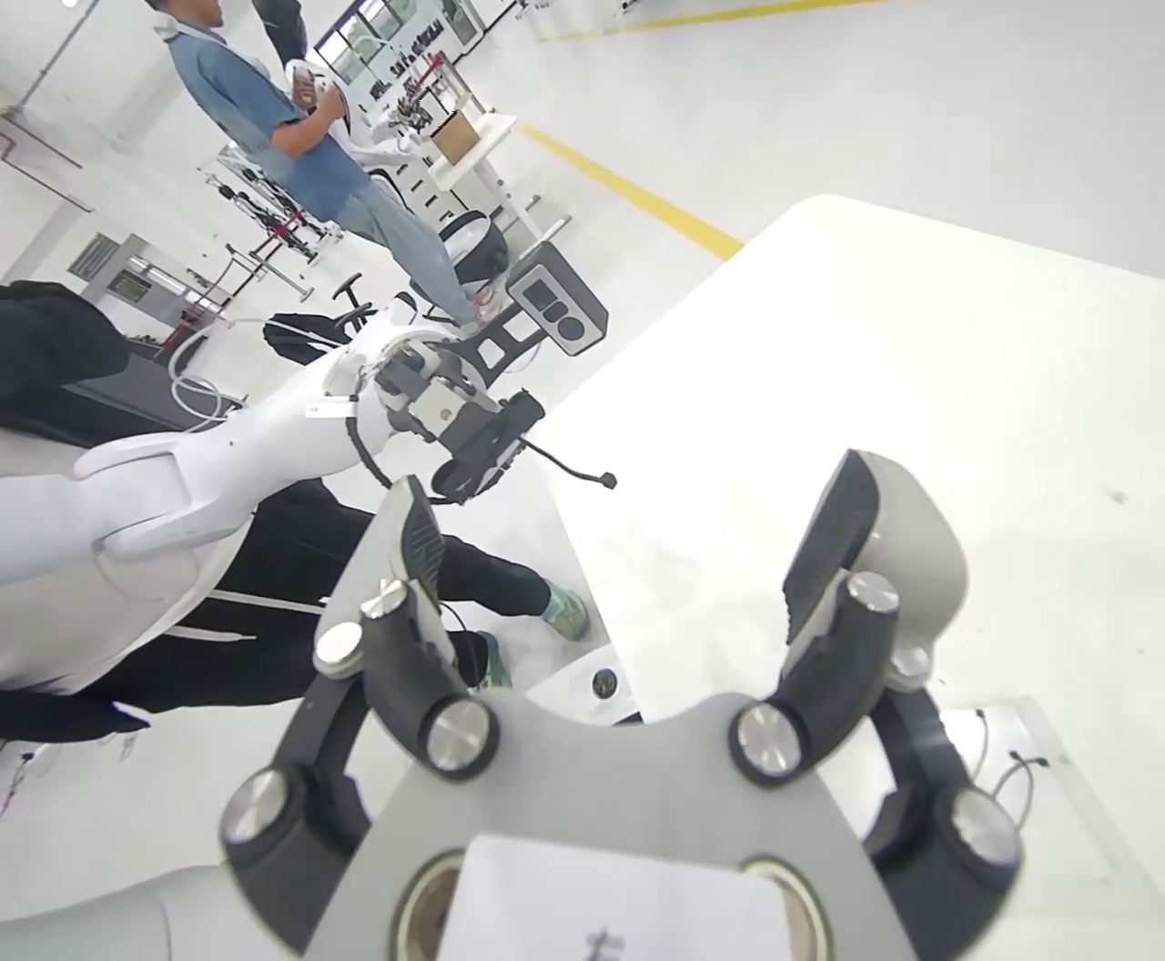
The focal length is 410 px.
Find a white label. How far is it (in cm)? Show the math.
Pixel: (528, 899)
Endpoints: (454, 898), (783, 898)
Apparent span = 783 - 454 = 329 px
Actual span ≈ 3.5 cm
Depth = focal length · actual span / apparent span = 410 · 3.5 / 329 = 4.4 cm
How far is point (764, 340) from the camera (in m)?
0.527
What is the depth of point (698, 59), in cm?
273.3
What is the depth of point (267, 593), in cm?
64.0
